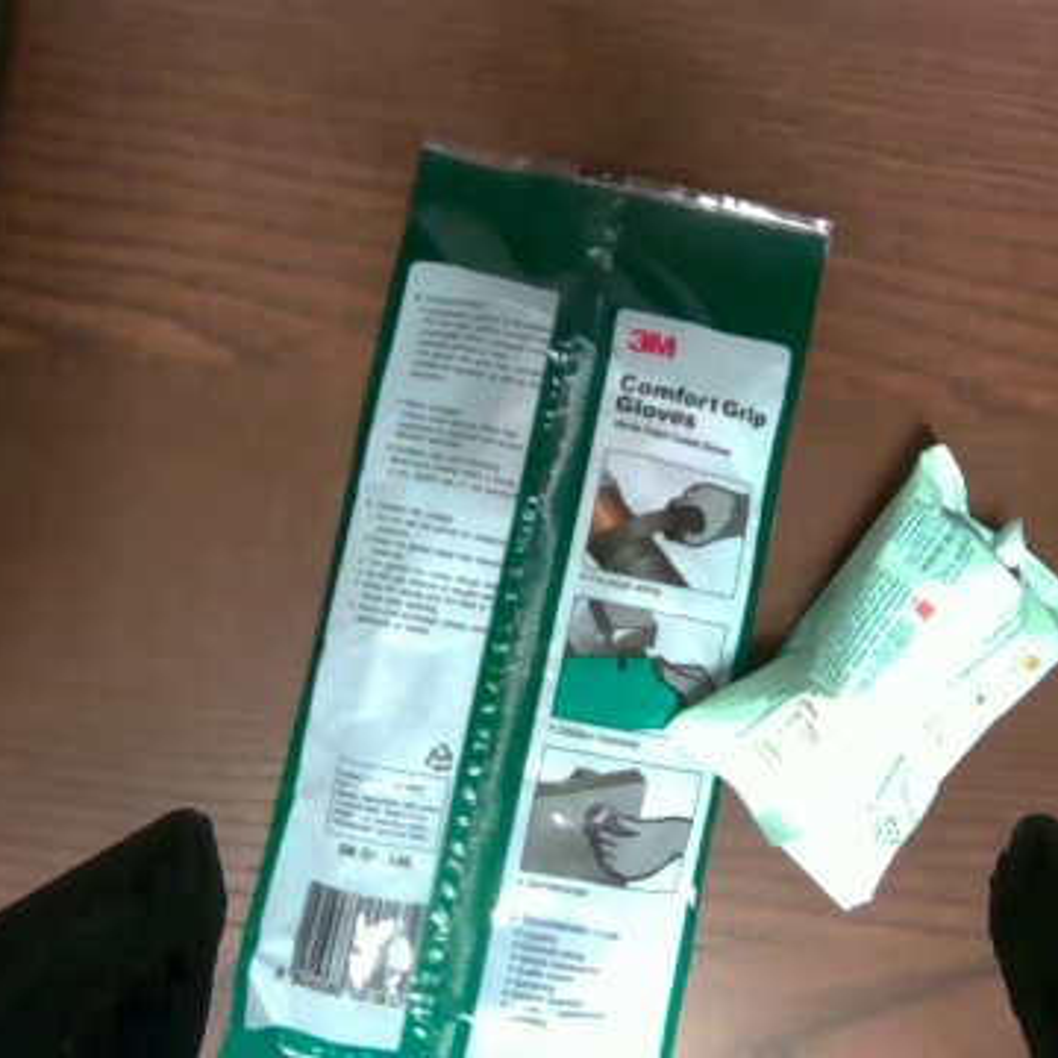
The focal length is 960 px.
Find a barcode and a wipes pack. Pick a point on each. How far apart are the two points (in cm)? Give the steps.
Barcode: at (354, 938), depth: about 27.8 cm
Wipes pack: at (941, 621), depth: about 28.6 cm
Offset across the image: about 19.7 cm
Depth offset = 28.6 - 27.8 = 0.8 cm
Total distance = sqrt(offset across the image^2 + depth offset^2) = sqrt(19.7^2 + 0.8^2) = 19.7 cm
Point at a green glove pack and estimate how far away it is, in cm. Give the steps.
Pixel: (471, 921)
Edges: (328, 597), (732, 675)
Size in pixels = sqrt((732 - 328)^2 + (675 - 597)^2) = 411 px
Actual size: about 12.7 cm
Distance from the camera = focal length * actual size / size in pixels = 960 * 12.7 / 411 = 29.7 cm
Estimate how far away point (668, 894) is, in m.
0.291
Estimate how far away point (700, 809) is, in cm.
29.5
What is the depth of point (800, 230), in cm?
32.0
